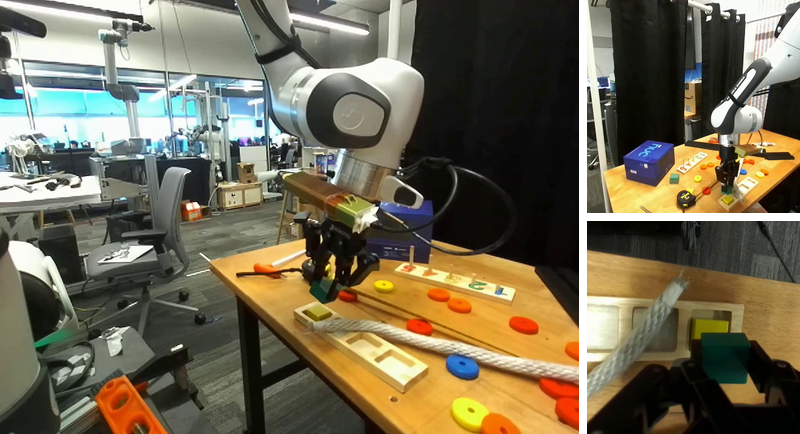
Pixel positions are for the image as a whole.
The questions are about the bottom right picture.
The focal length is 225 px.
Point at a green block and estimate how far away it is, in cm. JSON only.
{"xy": [726, 363], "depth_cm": 15.5}
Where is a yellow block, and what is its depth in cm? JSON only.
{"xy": [710, 326], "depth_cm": 20.4}
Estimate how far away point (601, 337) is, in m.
0.189
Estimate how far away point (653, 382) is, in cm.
10.9
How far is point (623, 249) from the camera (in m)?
1.000
